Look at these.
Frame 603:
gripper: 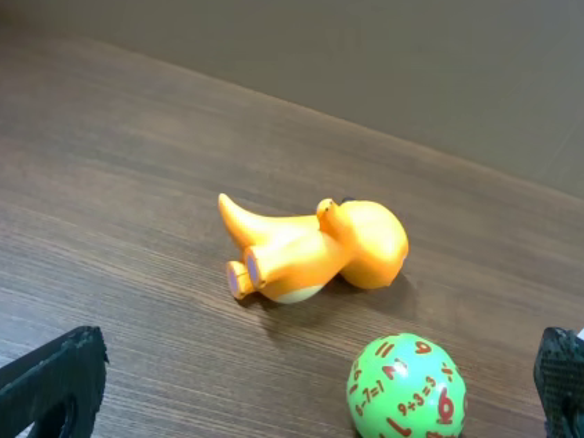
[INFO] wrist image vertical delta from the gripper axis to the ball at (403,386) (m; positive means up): -0.117
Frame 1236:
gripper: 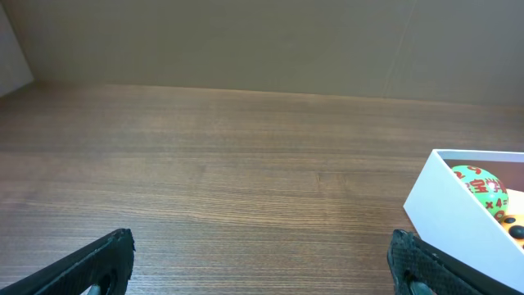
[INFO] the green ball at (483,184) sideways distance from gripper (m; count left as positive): -0.215
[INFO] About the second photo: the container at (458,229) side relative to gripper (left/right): right
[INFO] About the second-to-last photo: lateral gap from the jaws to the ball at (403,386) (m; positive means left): -0.040
